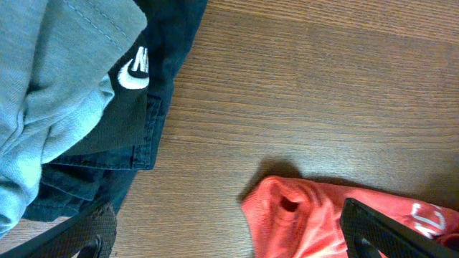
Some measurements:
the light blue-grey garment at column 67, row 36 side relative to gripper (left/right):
left
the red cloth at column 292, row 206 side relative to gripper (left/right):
right
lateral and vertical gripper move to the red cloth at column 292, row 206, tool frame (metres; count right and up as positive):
0.06, -0.08
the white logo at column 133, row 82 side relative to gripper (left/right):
left
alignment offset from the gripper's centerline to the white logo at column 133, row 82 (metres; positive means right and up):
-0.05, 0.04
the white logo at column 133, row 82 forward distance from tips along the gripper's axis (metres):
0.06
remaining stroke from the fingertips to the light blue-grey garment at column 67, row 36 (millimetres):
24
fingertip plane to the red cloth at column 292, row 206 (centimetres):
9
